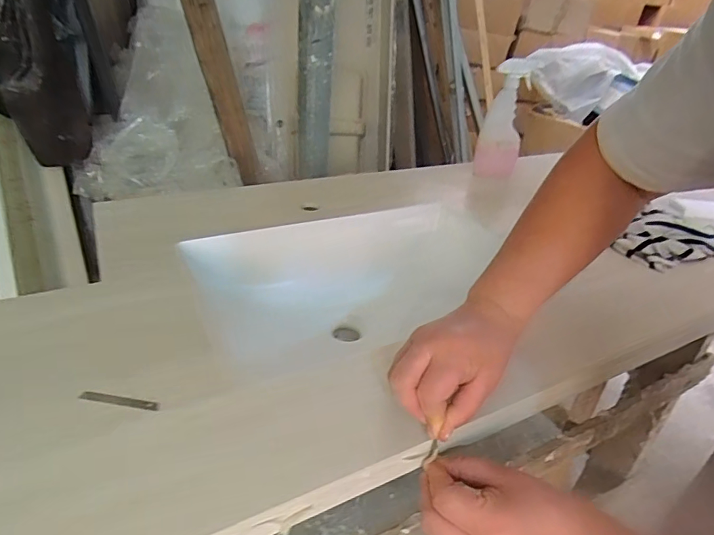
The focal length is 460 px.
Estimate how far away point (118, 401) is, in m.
0.400
